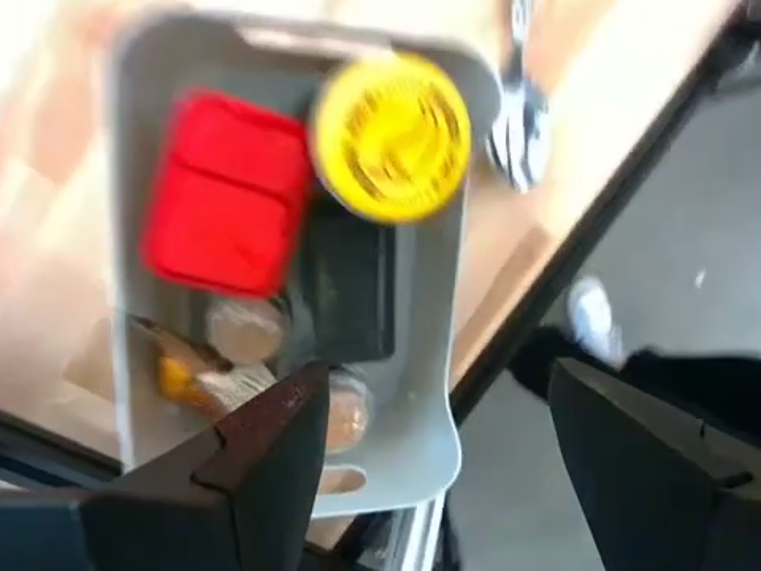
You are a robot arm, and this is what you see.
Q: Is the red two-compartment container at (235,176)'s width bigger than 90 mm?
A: no
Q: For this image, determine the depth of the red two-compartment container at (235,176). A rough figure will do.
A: Close to 17 cm.
